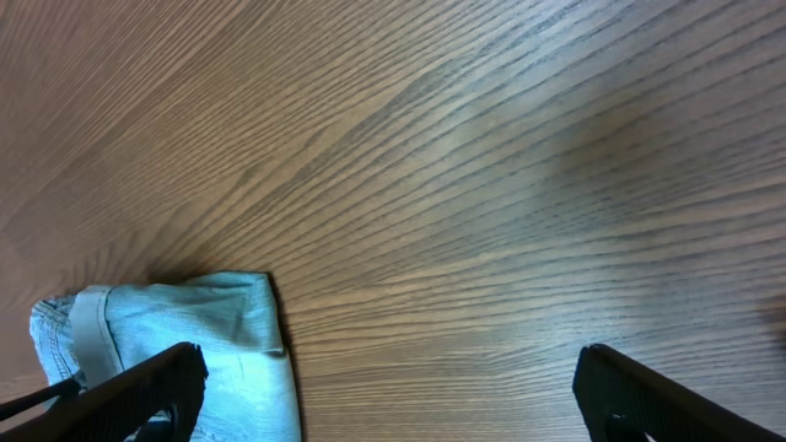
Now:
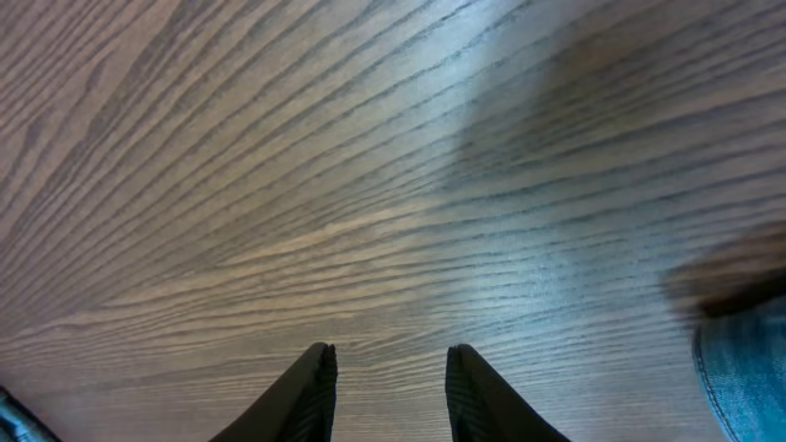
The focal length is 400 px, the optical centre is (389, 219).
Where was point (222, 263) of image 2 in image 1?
[381, 281]
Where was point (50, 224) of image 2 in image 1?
[235, 244]
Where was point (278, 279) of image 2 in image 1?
[427, 296]
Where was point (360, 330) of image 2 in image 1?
[492, 342]
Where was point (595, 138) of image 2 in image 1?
[706, 197]
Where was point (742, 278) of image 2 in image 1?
out of view
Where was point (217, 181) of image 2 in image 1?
[395, 216]
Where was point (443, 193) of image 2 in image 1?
[582, 233]
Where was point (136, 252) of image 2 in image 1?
[305, 270]
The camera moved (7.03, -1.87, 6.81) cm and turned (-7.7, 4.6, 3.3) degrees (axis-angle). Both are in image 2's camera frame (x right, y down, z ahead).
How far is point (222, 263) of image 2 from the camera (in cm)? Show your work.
In image 1: (381, 281)
Lens distortion: small
Corrected for the turn = (381, 281) rotated by (7.7, -4.6, -3.3) degrees = (351, 228)
Shift in x = 351 − 222 = 129 px
Pixels from centre = 351 − 389 = -38 px
Depth = (focal length × move right − pixels from centre × move ahead) / shift = (400 × 7.03 − (-38) × 6.81) / 129 = (2812 − (-258.78)) / 129 = 3070.78 / 129 = 23.8 cm
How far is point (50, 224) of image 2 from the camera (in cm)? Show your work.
In image 1: (235, 244)
Lens distortion: small
Corrected for the turn = (235, 244) rotated by (7.7, -4.6, -3.3) degrees = (197, 200)
Shift in x = 197 − 50 = 147 px
Pixels from centre = 197 − 389 = -192 px
Depth = (focal length × move right − pixels from centre × move ahead) / shift = (400 × 7.03 − (-192) × 6.81) / 147 = (2812 − (-1307.52)) / 147 = 4119.52 / 147 = 28.0 cm
